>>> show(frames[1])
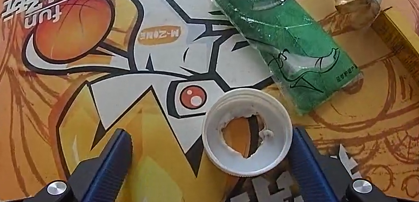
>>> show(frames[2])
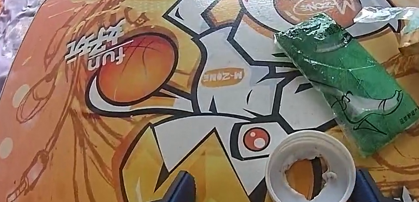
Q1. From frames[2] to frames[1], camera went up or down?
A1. Down

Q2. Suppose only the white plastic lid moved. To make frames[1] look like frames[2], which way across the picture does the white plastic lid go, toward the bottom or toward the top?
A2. Toward the bottom

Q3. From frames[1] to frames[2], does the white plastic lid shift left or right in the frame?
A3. Right

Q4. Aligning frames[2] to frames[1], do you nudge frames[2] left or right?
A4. Left

